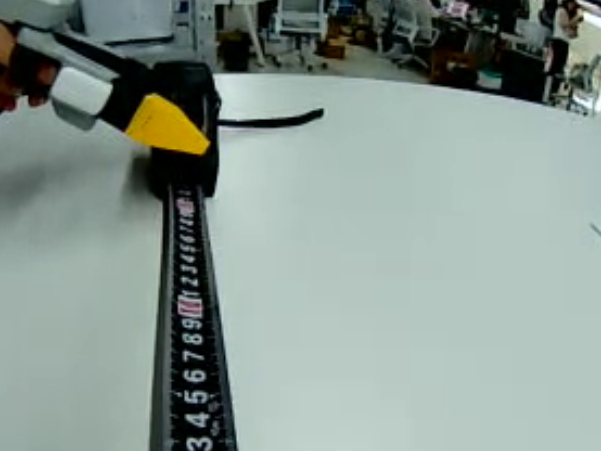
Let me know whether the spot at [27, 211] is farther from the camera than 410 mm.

nope

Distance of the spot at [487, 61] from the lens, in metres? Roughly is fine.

Roughly 4.41 m.

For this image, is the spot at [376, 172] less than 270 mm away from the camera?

nope

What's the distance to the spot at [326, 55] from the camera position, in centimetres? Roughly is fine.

Maybe 463 cm.

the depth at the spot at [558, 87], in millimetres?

About 4503 mm.

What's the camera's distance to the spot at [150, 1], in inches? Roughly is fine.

44 in or so.

